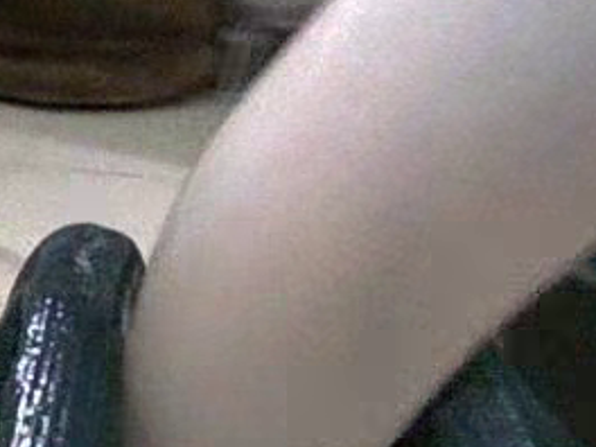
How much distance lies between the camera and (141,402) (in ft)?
0.230

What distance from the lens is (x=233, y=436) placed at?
0.066 meters

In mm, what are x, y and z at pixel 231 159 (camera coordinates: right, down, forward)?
(-5, -5, 66)

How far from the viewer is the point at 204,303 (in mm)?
65

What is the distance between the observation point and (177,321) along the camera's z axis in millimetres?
67

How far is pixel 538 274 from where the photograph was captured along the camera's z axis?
0.211 feet

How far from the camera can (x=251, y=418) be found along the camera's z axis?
6.5 cm

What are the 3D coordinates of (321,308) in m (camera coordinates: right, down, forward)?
(0.001, 0.006, 0.062)

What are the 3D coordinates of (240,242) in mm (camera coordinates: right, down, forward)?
(-4, 1, 63)

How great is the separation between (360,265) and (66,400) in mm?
23

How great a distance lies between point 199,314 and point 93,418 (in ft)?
0.034

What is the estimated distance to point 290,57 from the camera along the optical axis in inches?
2.63

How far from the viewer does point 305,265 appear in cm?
6.1

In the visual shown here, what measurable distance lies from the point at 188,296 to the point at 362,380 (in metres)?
0.013

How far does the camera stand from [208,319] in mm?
65
